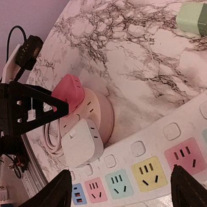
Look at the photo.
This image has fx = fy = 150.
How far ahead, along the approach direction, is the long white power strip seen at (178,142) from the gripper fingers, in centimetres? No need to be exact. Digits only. 4
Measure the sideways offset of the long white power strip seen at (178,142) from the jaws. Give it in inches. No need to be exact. 2 to the right
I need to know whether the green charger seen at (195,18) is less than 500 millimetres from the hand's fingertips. Yes
